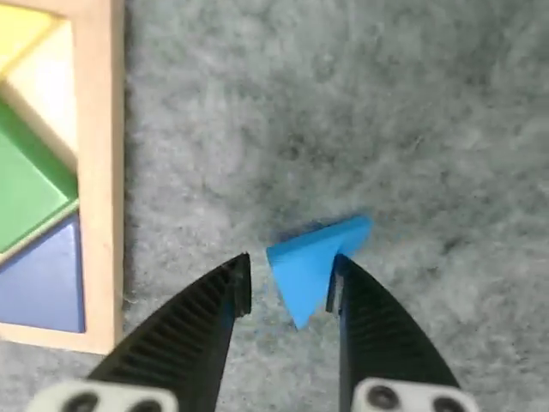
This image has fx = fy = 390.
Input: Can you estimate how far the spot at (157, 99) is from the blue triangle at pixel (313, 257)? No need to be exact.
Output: 6 cm
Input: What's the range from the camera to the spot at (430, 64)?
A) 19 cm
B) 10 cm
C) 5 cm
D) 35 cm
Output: B
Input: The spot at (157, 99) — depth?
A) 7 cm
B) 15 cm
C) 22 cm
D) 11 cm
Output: D
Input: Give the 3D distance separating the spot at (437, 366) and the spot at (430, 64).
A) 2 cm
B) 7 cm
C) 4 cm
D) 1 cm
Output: B
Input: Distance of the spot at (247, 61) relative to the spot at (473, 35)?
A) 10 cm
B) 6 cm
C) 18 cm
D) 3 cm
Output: B
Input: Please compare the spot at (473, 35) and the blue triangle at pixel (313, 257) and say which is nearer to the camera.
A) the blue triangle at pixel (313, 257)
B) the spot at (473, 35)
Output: B
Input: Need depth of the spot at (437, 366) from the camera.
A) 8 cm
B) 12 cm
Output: A
